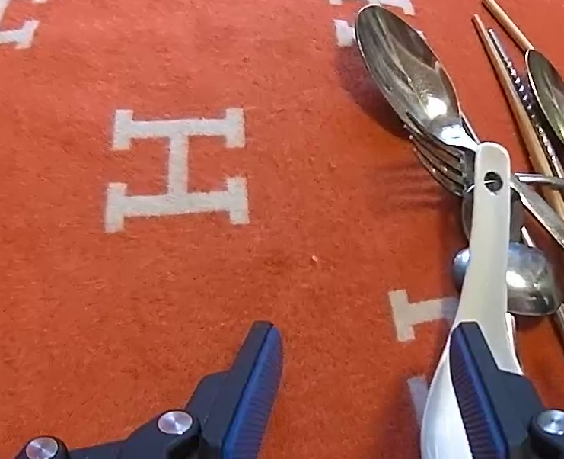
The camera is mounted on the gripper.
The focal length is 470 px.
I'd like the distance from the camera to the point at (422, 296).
In camera coordinates, the point at (422, 296) has a depth of 0.149 m.
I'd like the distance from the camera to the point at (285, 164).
In camera coordinates, the point at (285, 164) has a depth of 0.158 m.
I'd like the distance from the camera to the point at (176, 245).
In camera coordinates, the point at (176, 245) has a depth of 0.140 m.
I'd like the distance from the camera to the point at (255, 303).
In camera coordinates, the point at (255, 303) has a depth of 0.137 m.
